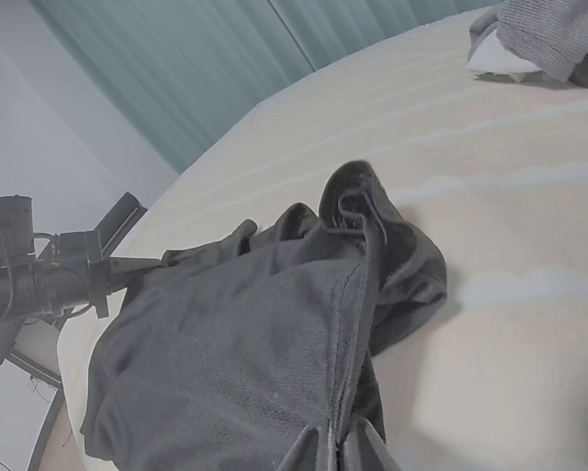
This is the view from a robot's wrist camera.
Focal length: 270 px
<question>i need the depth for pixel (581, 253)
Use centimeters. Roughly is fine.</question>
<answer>8</answer>
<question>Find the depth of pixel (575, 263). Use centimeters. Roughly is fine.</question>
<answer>8</answer>
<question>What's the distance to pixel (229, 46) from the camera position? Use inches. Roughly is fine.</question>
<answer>58</answer>
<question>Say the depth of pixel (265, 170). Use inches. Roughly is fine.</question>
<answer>16</answer>
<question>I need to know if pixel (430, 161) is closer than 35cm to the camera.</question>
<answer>Yes</answer>
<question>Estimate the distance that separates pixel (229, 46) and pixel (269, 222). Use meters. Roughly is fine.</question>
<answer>1.68</answer>
